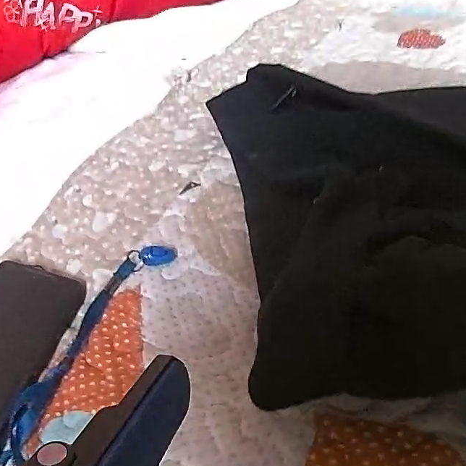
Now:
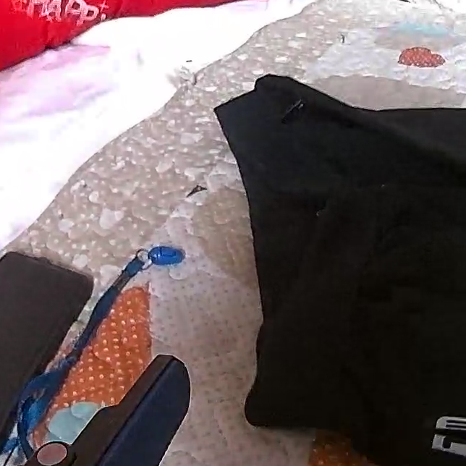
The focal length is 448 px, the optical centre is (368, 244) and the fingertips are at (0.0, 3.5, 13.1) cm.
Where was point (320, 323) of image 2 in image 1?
[313, 318]
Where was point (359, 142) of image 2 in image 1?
[356, 126]
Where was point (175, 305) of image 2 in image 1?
[167, 306]
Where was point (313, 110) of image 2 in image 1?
[307, 96]
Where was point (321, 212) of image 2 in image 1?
[317, 200]
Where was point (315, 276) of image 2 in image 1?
[309, 268]
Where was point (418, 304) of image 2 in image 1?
[419, 291]
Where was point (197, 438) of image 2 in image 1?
[188, 446]
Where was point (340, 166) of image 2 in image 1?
[336, 152]
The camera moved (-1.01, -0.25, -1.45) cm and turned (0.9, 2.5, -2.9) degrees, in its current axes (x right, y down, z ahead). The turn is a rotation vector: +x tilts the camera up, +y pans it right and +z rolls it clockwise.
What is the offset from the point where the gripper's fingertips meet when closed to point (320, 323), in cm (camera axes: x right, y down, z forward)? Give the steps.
Match in image 1: (313, 318)
Lens distortion: small
With the camera's turn undone = (313, 318) rotated by (-0.9, -2.5, 2.9) degrees = (289, 322)
Disparity in x = 289 - 320 = -31 px
Pixels from centre = 289 - 368 = -79 px
Depth = (focal length * move right - pixels from centre * move ahead) / disparity = (448 * (-1.01) - (-79) * (-1.45)) / (-31) = (-452.48 - 114.55) / (-31) = -567.03 / (-31) = 18.3 cm
Right of the camera = (x - centre x) * depth / focal length = (320 - 368) * 18.3 / 448 = -2.0 cm
Down from the camera = (y - centre y) * depth / focal length = (323 - 244) * 18.3 / 448 = 3.2 cm
From the fingertips = (right, down, depth) - fingertips = (-2.0, 3.2, 18.3) - (0.0, 3.5, 13.1) = (-2.0, -0.3, 5.2) cm
Between the fingers? no
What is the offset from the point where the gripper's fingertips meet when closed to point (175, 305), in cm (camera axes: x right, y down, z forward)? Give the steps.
Match in image 1: (167, 306)
Lens distortion: noticeable, but triangulation still works here
With the camera's turn undone = (167, 306) rotated by (-0.9, -2.5, 2.9) degrees = (139, 304)
Disparity in x = 139 - 175 = -36 px
Pixels from centre = 139 - 368 = -229 px
Depth = (focal length * move right - pixels from centre * move ahead) / disparity = (448 * (-1.01) - (-229) * (-1.45)) / (-36) = (-452.48 - 332.05) / (-36) = -784.53 / (-36) = 21.8 cm
Right of the camera ~ -10.1 cm
Down from the camera ~ 3.2 cm
From the fingertips = (right, down, depth) - fingertips = (-10.1, 3.2, 21.8) - (0.0, 3.5, 13.1) = (-10.1, -0.3, 8.7) cm
Between the fingers? no
